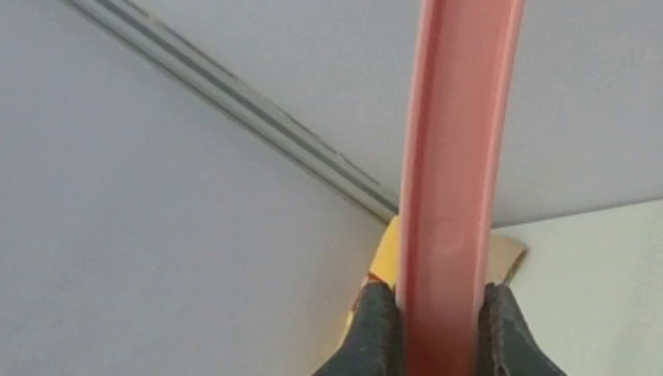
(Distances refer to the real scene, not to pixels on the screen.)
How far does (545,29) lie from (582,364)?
30.4 cm

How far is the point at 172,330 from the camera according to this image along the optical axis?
0.827 meters

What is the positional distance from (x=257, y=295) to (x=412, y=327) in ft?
2.529

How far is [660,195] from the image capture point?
0.706 meters

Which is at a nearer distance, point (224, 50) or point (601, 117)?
point (601, 117)

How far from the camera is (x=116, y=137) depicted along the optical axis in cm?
82.5

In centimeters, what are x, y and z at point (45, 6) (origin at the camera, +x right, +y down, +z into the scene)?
(-27.5, -17.7, 80.8)

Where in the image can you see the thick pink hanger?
(465, 50)

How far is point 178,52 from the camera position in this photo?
84.6cm

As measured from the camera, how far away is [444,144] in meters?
0.117

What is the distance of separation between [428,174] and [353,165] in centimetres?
81.5

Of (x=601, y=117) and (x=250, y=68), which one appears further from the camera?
(x=250, y=68)

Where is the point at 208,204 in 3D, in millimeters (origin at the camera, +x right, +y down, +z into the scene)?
(-129, 19, 864)

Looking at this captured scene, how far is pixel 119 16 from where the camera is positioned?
2.698 feet

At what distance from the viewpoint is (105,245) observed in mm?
805

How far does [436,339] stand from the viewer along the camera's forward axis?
11.0cm

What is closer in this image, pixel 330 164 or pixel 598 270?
pixel 598 270

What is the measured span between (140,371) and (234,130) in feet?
0.910
